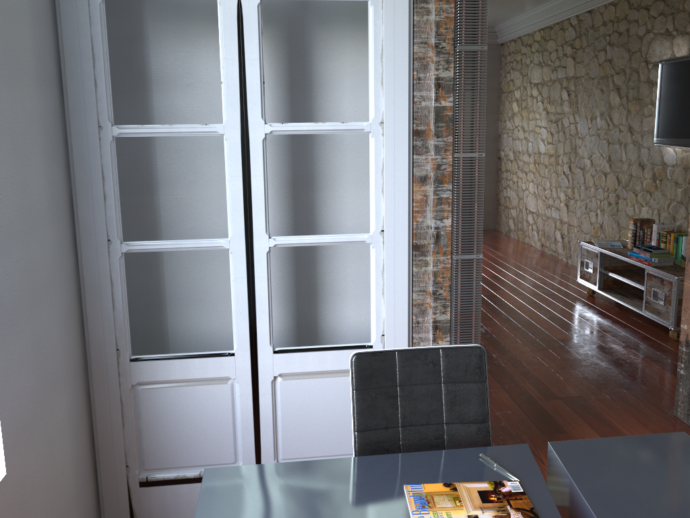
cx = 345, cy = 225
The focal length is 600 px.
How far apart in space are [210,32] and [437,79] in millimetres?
970

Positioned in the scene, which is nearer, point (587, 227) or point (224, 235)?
point (224, 235)

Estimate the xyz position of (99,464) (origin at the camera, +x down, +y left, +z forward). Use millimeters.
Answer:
(942, 970, 2357)

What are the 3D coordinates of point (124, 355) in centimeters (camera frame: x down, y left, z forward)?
(50, 85, 230)

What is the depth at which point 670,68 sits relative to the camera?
4846 mm

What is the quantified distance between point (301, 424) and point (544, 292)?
393 cm

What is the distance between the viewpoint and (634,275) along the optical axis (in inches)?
201

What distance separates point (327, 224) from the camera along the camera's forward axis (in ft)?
8.75

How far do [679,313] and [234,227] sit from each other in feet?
11.7

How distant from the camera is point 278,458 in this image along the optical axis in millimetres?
2457

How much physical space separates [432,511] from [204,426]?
1.22 meters

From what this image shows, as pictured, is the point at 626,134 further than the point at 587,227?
No

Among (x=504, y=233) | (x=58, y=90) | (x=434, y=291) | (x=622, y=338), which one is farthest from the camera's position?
(x=504, y=233)

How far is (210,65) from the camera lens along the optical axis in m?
2.50

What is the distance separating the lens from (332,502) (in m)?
1.51

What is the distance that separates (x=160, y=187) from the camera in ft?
8.39

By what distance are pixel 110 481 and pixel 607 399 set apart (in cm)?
272

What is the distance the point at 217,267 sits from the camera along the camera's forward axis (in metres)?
2.64

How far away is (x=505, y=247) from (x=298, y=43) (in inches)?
235

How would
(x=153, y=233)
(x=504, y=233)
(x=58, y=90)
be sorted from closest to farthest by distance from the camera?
(x=58, y=90)
(x=153, y=233)
(x=504, y=233)

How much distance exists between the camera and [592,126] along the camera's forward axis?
6366 mm

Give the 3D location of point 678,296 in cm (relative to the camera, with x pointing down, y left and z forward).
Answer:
(51, -239, 428)

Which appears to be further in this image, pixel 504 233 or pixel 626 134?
pixel 504 233
